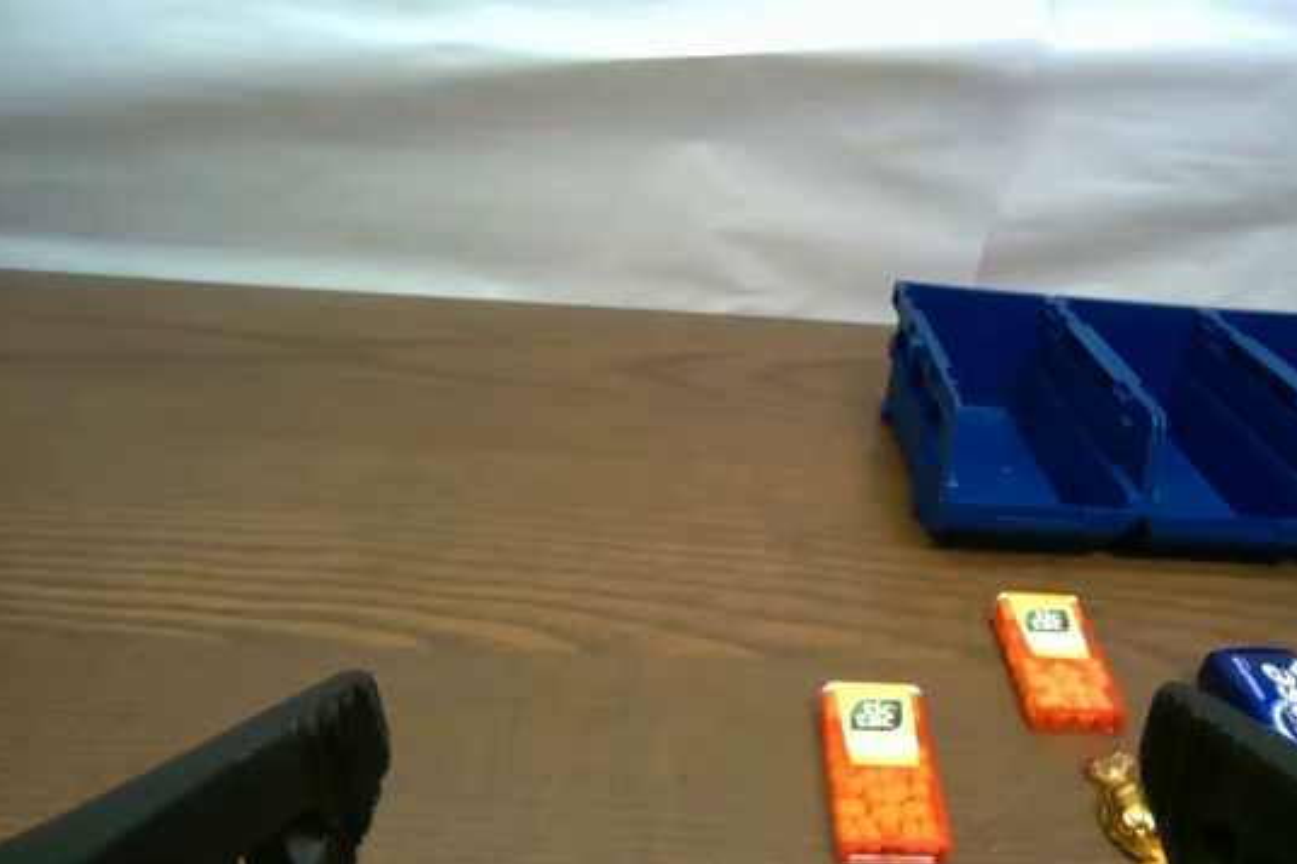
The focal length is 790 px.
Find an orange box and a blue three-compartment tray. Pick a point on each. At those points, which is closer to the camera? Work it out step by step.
Orange box: pixel (886, 795), depth ≈ 26.3 cm
Blue three-compartment tray: pixel (1128, 422), depth ≈ 37.7 cm
Compare the depths: 26.3 < 37.7
Closer to the camera: orange box
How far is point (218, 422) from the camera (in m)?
0.44
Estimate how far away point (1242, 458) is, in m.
0.43
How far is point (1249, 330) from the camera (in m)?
0.49
